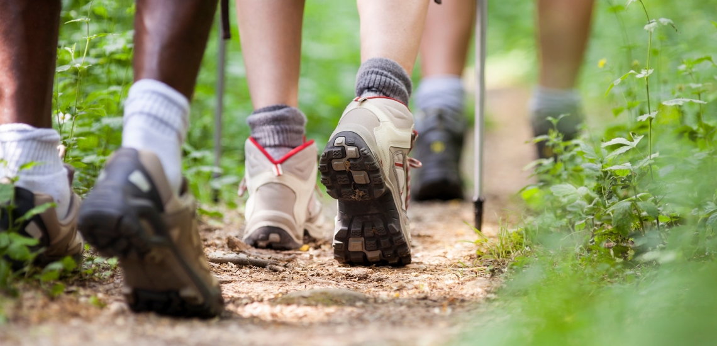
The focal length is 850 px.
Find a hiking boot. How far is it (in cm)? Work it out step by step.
Position in the image: (150, 237)
Opposite edges: (108, 161), (195, 316)
Span in the image = √((195 - 108)² + (316 - 161)²) = 178 px
Actual span ≈ 21.3 cm
Depth = focal length · actual span / span in the image = 850 · 21.3 / 178 = 101.7 cm
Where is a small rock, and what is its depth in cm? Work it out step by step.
Position in the image: (323, 297)
Opposite edges: (275, 301), (368, 297)
Span in the image = √((368 - 275)² + (301 - 297)²) = 93 px
Actual span ≈ 13.1 cm
Depth = focal length · actual span / span in the image = 850 · 13.1 / 93 = 119.7 cm
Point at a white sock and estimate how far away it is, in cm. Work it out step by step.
Position in the image: (158, 125)
Opposite edges: (143, 79), (178, 192)
Span in the image = √((178 - 143)² + (192 - 79)²) = 118 px
Actual span ≈ 14.7 cm
Depth = focal length · actual span / span in the image = 850 · 14.7 / 118 = 105.9 cm
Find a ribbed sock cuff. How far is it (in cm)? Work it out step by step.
Position in the image: (158, 107)
Opposite edges: (128, 93), (188, 123)
Span in the image = √((188 - 128)² + (123 - 93)²) = 67 px
Actual span ≈ 8.4 cm
Depth = focal length · actual span / span in the image = 850 · 8.4 / 67 = 106.6 cm
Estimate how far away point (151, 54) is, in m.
1.066
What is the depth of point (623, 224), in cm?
131.1
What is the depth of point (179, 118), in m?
1.078
